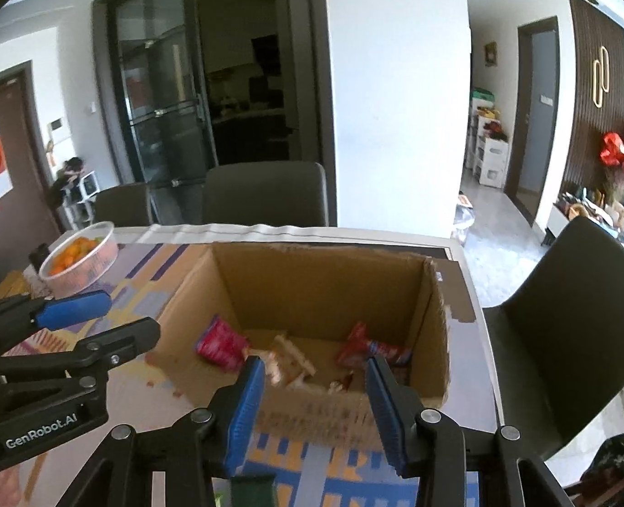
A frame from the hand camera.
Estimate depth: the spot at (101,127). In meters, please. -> I'd say 1.423m.
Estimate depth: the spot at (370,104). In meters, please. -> I'd say 1.092m.
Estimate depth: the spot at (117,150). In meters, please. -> I'd say 1.545m.
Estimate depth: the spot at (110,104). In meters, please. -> I'd say 1.372m.
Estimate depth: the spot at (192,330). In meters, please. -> I'd say 0.260m.
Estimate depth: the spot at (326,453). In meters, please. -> I'd say 0.236m.
